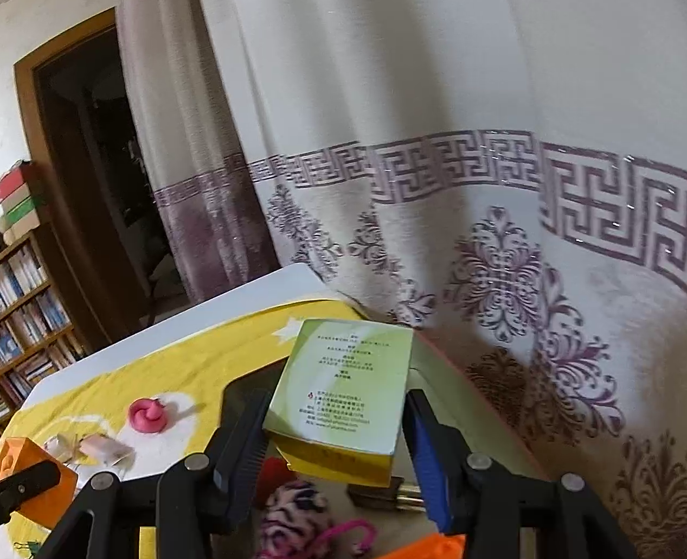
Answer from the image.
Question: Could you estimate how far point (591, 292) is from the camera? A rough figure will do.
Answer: 5 inches

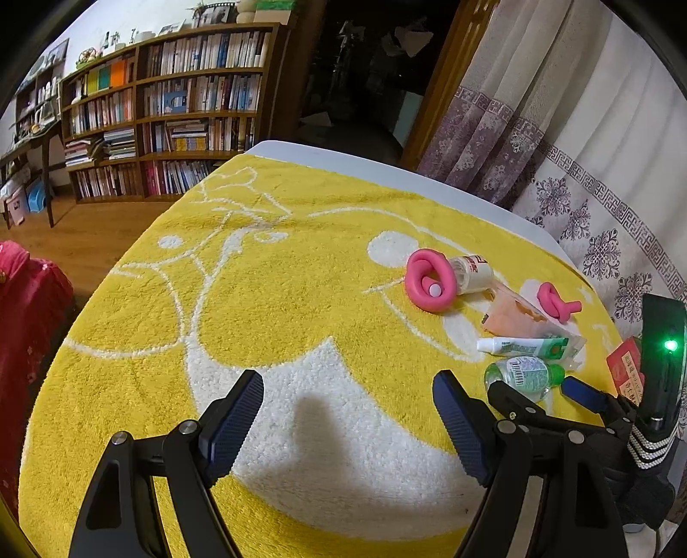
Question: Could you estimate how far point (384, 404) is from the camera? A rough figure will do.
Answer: 6 inches

